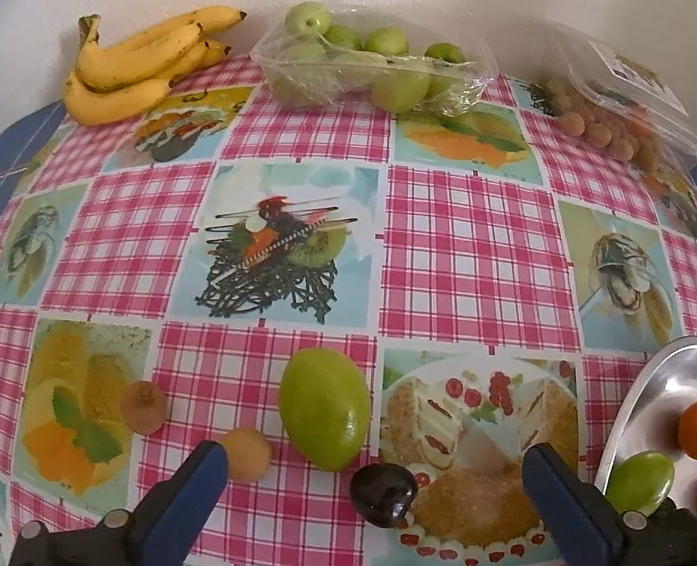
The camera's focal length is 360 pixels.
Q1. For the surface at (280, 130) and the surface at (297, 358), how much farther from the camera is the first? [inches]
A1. Roughly 4.4 inches

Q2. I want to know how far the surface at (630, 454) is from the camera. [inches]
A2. Roughly 5.5 inches

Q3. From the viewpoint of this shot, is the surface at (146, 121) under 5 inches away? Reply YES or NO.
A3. NO

